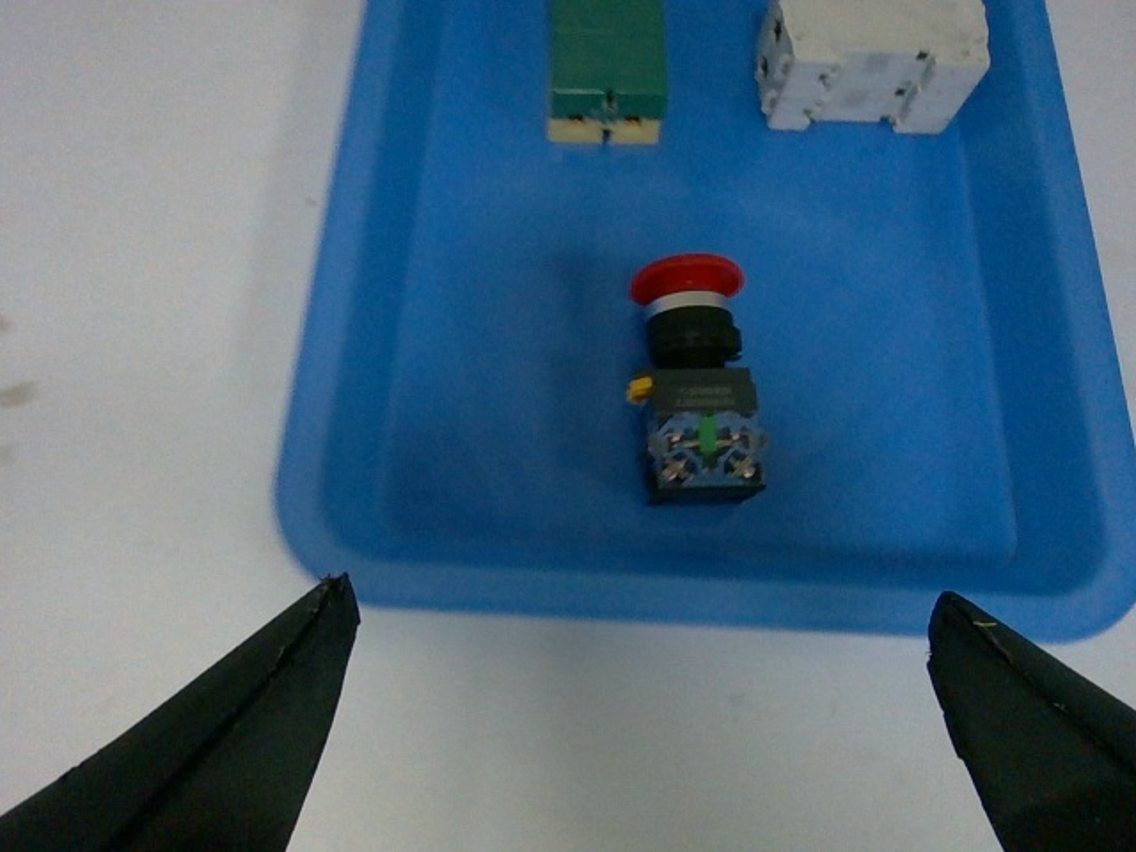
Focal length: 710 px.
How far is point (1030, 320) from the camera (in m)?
0.247
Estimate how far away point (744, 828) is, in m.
0.214
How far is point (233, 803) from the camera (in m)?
0.072
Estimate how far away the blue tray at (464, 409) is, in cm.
23.2
